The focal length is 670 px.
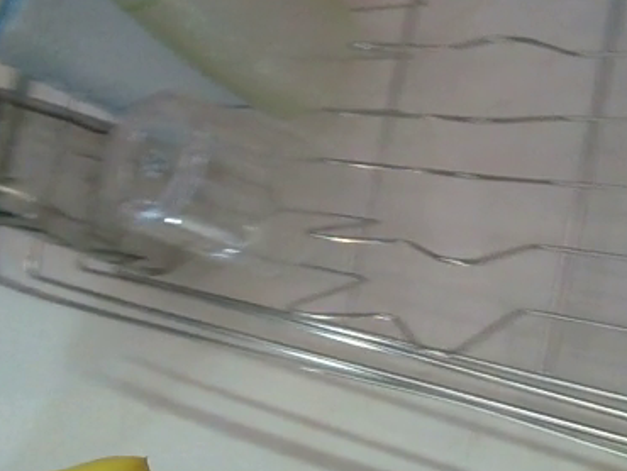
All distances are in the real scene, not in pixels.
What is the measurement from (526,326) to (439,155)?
0.105 metres

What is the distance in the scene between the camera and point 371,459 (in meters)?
0.350

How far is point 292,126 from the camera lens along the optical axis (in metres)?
0.424

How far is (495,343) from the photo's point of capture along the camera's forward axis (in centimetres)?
32.1

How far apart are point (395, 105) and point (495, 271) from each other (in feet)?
0.380

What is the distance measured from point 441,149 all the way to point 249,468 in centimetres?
21.7

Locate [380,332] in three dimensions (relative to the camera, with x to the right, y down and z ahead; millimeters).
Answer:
(37, 53, 362)

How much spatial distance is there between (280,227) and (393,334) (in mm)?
104

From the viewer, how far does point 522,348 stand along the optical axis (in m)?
0.312

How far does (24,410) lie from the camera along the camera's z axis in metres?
0.536

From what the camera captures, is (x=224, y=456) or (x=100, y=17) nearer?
(x=100, y=17)

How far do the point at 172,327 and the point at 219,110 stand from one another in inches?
7.19

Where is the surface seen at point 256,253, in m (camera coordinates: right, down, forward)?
(-0.034, 0.011, 0.419)

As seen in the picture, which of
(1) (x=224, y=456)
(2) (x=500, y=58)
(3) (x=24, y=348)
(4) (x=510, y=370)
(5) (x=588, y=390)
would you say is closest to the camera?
(5) (x=588, y=390)

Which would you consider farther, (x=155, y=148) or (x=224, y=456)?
(x=224, y=456)

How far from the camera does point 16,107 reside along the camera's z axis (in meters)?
0.336

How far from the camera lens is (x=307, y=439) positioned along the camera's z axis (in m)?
0.377

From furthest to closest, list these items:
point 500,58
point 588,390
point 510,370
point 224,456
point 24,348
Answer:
point 24,348, point 224,456, point 500,58, point 510,370, point 588,390

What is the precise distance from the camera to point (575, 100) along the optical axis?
0.319 m

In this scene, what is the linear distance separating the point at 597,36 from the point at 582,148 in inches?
2.28

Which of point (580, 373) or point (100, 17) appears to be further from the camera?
point (100, 17)

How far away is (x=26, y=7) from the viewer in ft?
1.085

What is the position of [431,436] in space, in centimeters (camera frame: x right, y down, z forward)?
(6.0, 10.2, 33.2)
